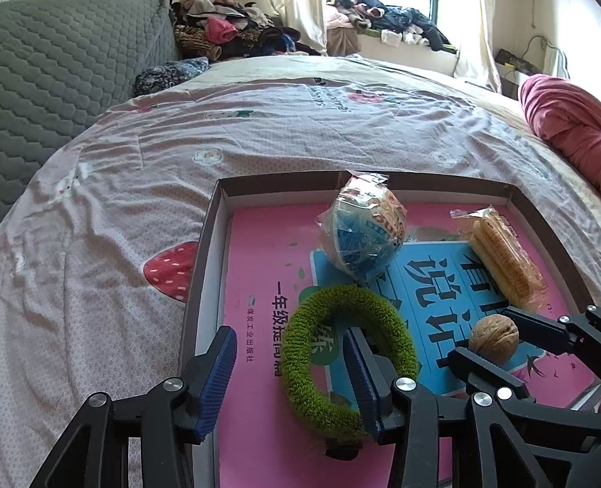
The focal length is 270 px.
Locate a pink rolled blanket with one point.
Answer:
(578, 148)

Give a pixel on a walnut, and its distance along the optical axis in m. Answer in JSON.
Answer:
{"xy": [494, 338], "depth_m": 0.113}

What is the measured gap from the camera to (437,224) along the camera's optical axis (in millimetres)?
210

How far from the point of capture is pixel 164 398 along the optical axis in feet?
0.208

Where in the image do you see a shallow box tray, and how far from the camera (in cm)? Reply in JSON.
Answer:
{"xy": [209, 244], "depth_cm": 16.5}

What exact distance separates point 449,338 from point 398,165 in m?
0.194

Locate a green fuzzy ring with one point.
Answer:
(299, 355)

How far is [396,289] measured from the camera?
0.167m

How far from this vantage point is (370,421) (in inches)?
2.64

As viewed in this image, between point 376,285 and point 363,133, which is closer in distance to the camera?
point 376,285

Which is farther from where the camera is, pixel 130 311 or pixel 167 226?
pixel 167 226

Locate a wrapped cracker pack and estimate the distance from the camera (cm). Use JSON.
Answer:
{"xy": [503, 257], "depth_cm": 15.6}

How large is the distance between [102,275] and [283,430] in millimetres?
176

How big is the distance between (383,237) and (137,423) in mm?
141

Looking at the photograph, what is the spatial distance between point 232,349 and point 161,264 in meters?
0.107

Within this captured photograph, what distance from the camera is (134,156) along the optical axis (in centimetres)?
29.5

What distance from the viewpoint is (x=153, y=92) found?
722 millimetres

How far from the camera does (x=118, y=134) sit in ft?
1.196

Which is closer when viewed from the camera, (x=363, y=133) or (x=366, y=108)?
(x=363, y=133)

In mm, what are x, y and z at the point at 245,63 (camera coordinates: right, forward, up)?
(-224, 943, 782)

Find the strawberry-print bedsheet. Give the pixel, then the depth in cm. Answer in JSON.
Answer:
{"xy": [101, 209], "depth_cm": 22.4}

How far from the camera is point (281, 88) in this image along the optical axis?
0.489 meters

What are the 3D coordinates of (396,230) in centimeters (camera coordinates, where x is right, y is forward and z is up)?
(5.6, 14.8, 0.9)
